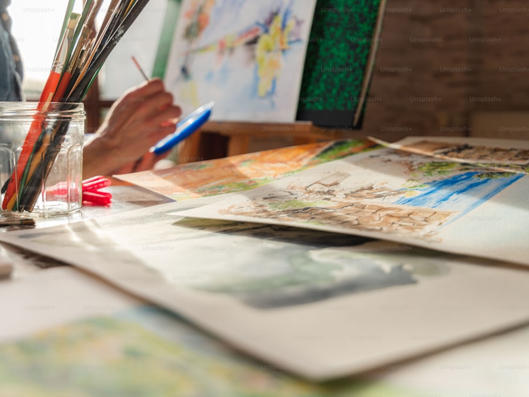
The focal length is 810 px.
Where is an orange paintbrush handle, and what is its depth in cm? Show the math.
Position in the image: (31, 137)
Edges: (4, 209), (56, 72)
Size in pixels = sqrt((56 - 4)^2 + (209 - 72)^2) = 147 px
Physical size: about 13.6 cm
Distance from the camera = focal length * physical size / size in pixels = 810 * 13.6 / 147 = 74.9 cm
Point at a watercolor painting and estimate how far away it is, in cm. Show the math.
Position in the image: (241, 169)
Edges: (118, 178), (379, 146)
Size in pixels = sqrt((379 - 118)^2 + (178 - 146)^2) = 263 px
Physical size: about 29.7 cm
Distance from the camera = focal length * physical size / size in pixels = 810 * 29.7 / 263 = 91.5 cm
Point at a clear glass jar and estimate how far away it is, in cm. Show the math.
Position in the image: (38, 156)
Edges: (34, 103), (43, 216)
Size in pixels = sqrt((43 - 34)^2 + (216 - 103)^2) = 113 px
Physical size: about 10.7 cm
Distance from the camera = focal length * physical size / size in pixels = 810 * 10.7 / 113 = 76.7 cm
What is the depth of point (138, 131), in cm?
107.1
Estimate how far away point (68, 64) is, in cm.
74.1
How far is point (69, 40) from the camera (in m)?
0.734
